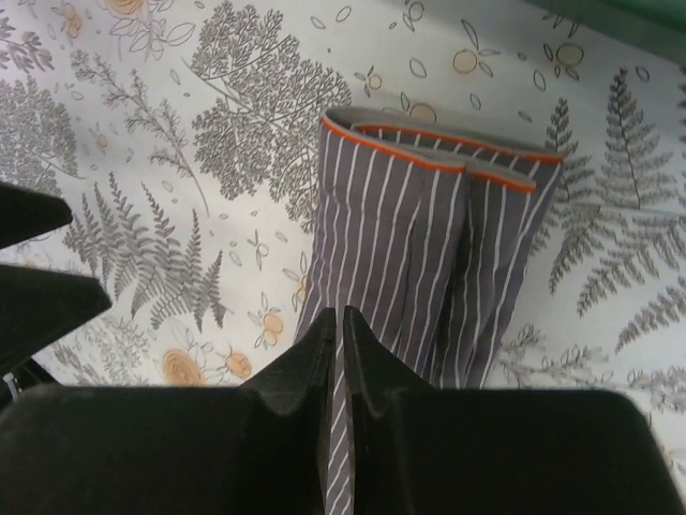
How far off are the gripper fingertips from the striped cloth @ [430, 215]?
4.7 cm.

